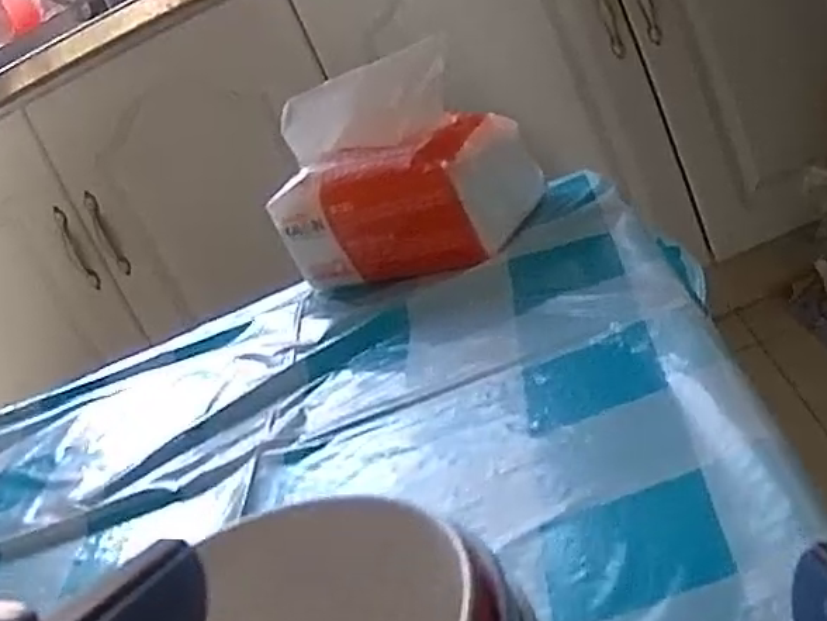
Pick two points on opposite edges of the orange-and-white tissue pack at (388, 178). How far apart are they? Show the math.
True size ≈ 14.0 cm
Edges: (281, 233), (508, 119)
Size in pixels = √((508 - 281)² + (233 - 119)²) = 254 px
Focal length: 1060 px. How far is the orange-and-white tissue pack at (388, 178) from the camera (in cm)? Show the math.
Distance = focal length × true size / size in pixels = 1060 × 14.0 / 254 = 58.4 cm
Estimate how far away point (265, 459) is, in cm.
43.7
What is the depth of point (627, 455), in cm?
33.7
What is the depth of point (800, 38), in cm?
135.9
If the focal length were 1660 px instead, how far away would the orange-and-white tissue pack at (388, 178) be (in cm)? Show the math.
Distance = focal length × true size / size in pixels = 1660 × 14.0 / 254 = 91.5 cm
